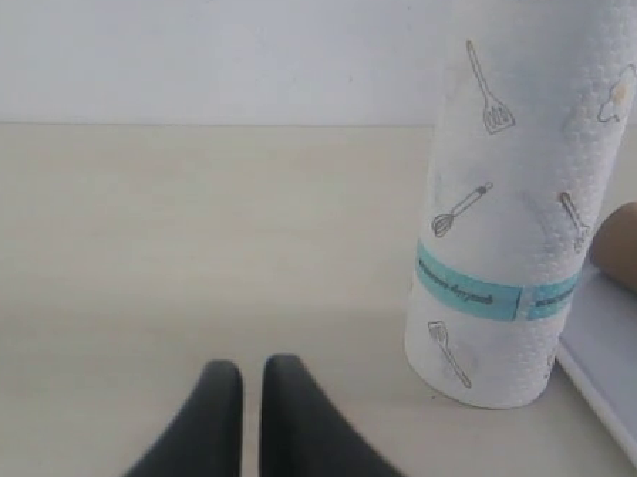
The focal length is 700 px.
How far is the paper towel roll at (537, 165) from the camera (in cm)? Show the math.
Real span ≈ 7.5 cm
Endpoints: (434, 139), (606, 183)
Span in pixels = √((606 - 434)² + (183 - 139)²) = 178 px
Depth = focal length · real span / span in pixels = 700 · 7.5 / 178 = 29.5 cm
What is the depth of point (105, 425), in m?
0.342
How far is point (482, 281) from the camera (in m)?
0.329
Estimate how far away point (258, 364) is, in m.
0.381
